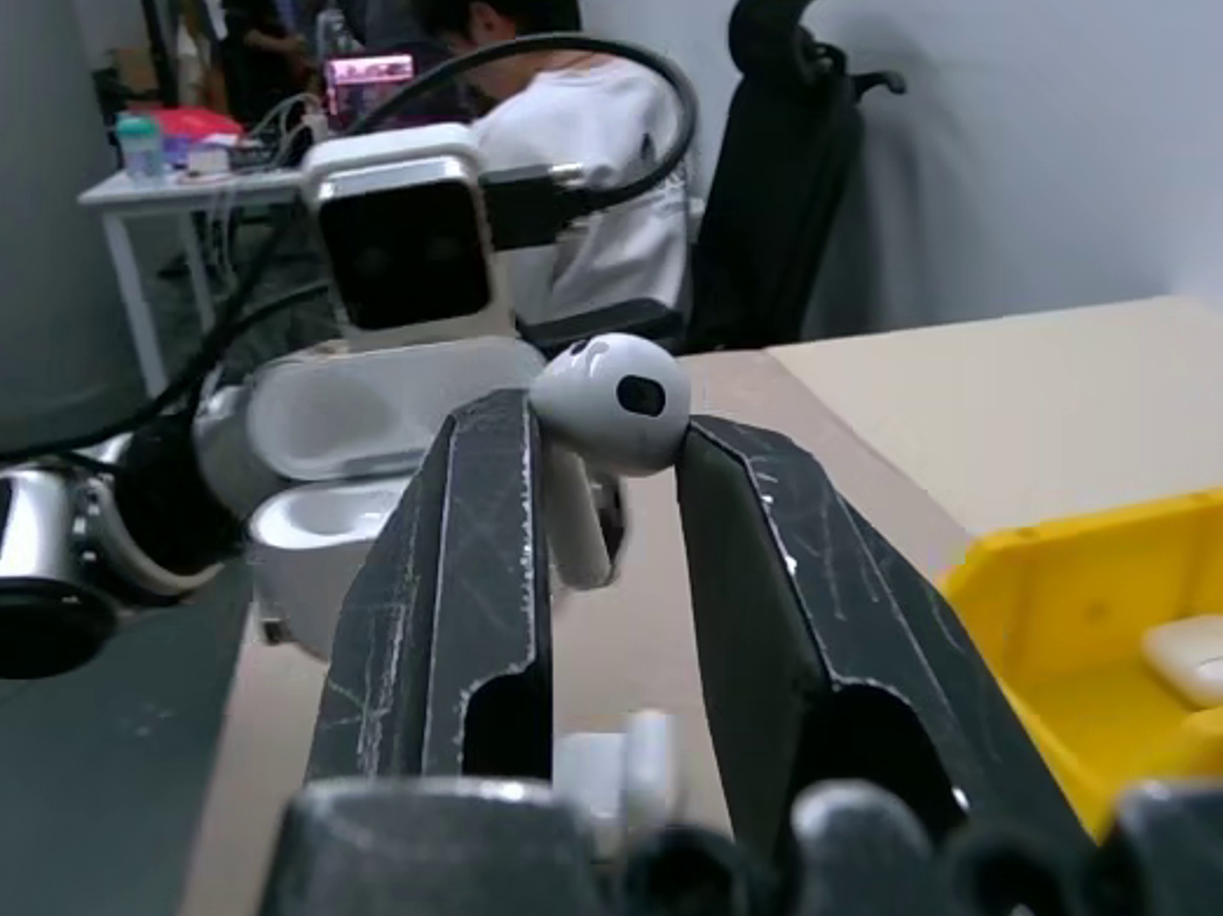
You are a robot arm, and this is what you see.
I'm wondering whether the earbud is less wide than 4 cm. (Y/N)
Y
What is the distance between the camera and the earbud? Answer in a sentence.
It's about 9.6 cm away.
